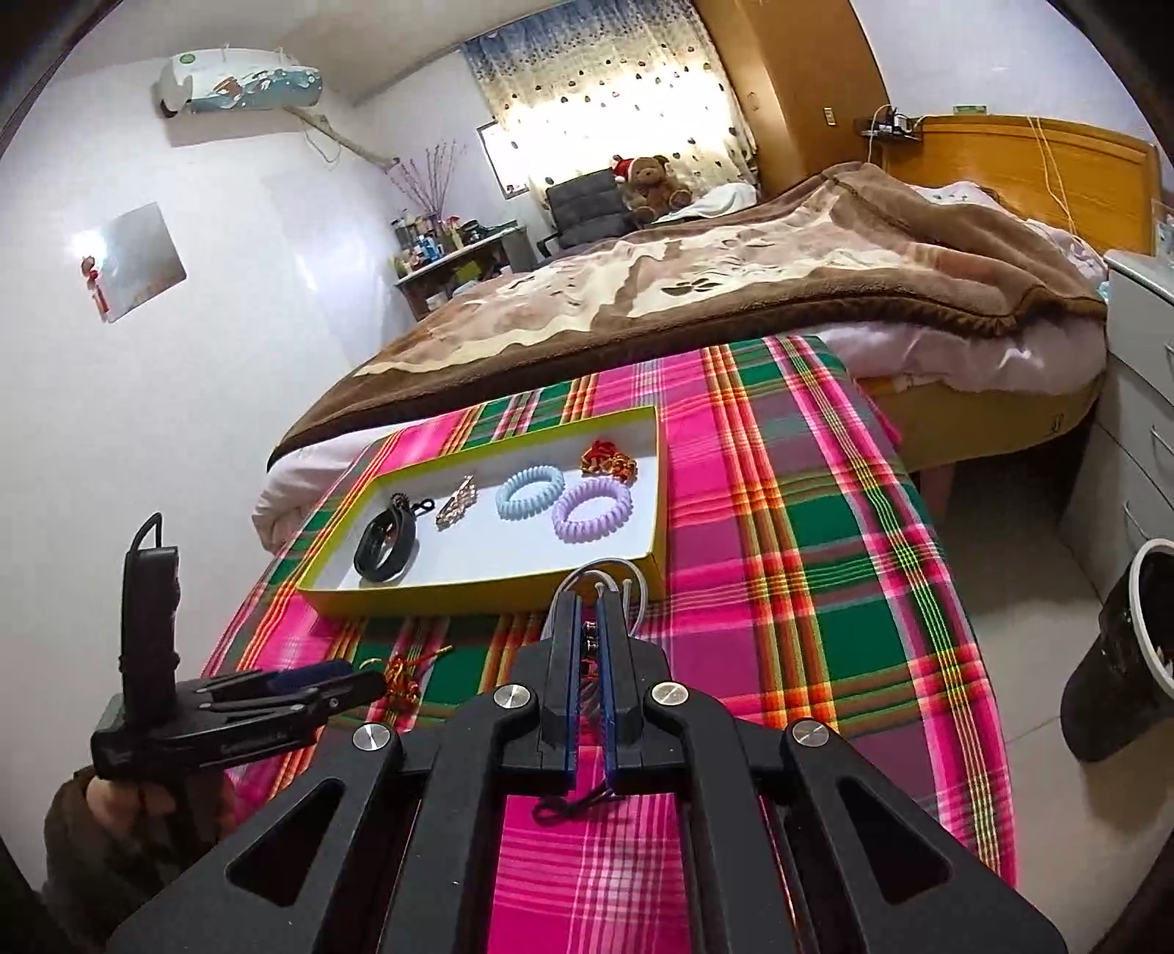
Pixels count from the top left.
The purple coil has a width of 5 centimetres.
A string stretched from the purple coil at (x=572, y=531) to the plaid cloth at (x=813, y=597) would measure 15 centimetres.
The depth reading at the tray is 29 centimetres.
